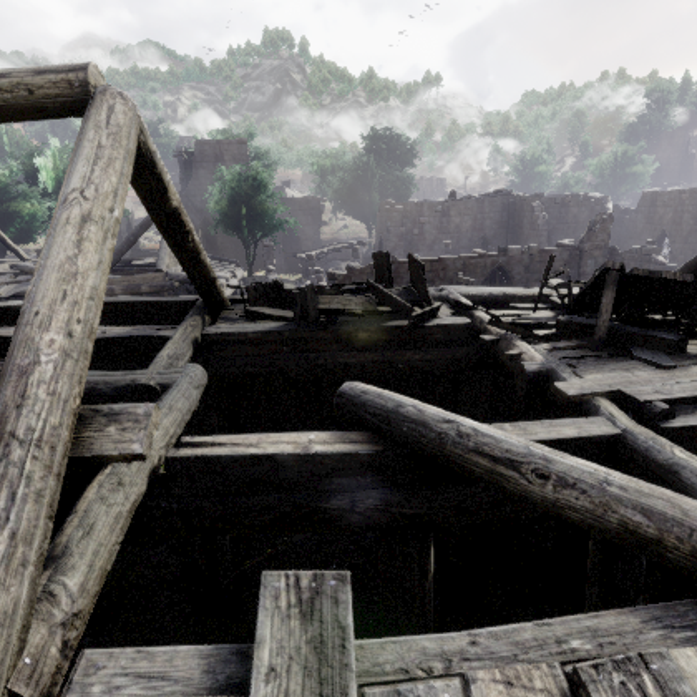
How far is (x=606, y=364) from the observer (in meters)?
6.40

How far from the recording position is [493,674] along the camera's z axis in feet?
7.87

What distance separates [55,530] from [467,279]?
17.7 m

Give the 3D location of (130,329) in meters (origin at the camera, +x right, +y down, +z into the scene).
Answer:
(-3.48, -0.27, 8.68)

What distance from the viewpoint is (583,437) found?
16.0ft

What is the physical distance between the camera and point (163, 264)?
23.7 metres

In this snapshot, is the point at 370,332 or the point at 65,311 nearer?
the point at 65,311

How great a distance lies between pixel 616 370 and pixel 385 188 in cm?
5257

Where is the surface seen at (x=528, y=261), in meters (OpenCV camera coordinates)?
(7.99, -3.75, 23.72)

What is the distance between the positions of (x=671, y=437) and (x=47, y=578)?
5322 millimetres

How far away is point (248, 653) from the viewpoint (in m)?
2.60

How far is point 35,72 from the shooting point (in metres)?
5.28

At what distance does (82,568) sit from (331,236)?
67.3 meters

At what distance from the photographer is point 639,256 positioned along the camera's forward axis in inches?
1125

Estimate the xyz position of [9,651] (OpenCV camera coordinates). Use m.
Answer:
(-1.61, 1.45, 2.44)

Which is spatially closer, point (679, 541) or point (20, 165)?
point (679, 541)

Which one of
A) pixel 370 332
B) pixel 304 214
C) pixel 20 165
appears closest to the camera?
pixel 370 332

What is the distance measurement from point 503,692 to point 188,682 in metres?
1.50

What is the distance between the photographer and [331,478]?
4.73 metres

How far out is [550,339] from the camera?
7.58 m

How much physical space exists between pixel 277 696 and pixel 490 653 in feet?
3.62

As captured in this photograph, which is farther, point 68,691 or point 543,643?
point 543,643

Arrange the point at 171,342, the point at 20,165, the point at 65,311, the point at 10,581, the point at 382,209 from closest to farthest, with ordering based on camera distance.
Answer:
the point at 10,581
the point at 65,311
the point at 171,342
the point at 20,165
the point at 382,209
